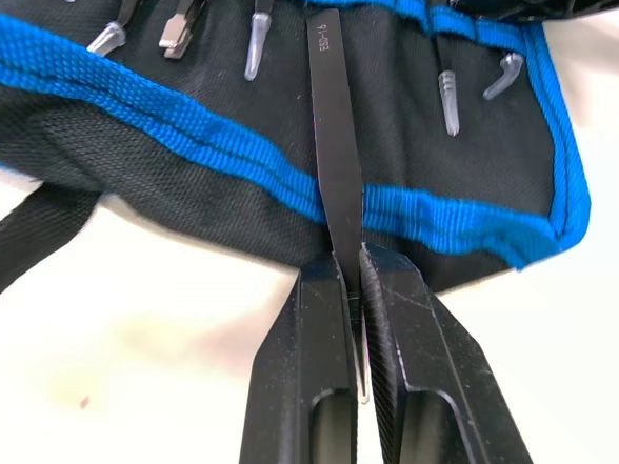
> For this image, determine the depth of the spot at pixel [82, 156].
approx. 9.9 cm
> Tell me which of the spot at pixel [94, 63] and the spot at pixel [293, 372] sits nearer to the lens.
the spot at pixel [293, 372]
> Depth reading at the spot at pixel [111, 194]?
approx. 10.5 cm
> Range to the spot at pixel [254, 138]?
approx. 11.0 cm
